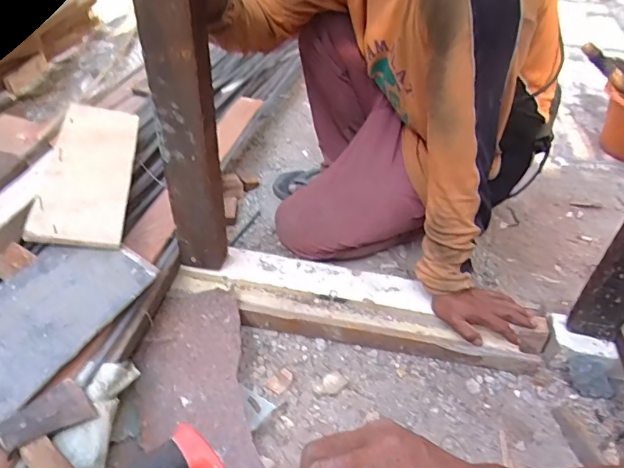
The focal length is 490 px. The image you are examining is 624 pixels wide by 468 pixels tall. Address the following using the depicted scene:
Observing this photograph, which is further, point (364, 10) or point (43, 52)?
point (43, 52)

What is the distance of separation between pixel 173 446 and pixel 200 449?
0.83 inches

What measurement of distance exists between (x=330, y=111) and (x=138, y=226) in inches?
16.76

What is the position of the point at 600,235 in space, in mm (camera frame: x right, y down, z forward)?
(636, 3, 1090)

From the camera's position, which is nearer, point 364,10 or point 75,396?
point 75,396

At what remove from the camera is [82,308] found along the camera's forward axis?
2.342 feet

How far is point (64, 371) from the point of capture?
663 mm

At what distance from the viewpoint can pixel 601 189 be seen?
3.998 ft

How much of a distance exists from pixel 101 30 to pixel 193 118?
123.3 centimetres

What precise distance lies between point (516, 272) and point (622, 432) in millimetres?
336

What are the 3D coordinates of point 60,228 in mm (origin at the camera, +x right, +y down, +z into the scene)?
(-384, -9, 753)

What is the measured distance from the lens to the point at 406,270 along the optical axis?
98.5 centimetres

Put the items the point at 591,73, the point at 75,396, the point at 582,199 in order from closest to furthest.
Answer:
the point at 75,396, the point at 582,199, the point at 591,73

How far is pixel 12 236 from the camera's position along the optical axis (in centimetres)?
76.7

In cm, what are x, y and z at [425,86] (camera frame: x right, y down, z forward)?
(16.2, -21.0, 70.3)

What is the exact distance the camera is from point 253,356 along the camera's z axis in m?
0.834

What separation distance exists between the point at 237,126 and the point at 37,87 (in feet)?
2.071

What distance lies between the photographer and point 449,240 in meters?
0.783

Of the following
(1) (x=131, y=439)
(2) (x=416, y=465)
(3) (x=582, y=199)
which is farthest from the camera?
(3) (x=582, y=199)

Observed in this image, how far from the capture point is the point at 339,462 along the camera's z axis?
289mm

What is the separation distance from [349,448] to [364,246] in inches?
25.11

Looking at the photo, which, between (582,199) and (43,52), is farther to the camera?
(43,52)

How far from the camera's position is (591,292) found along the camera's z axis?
753 millimetres
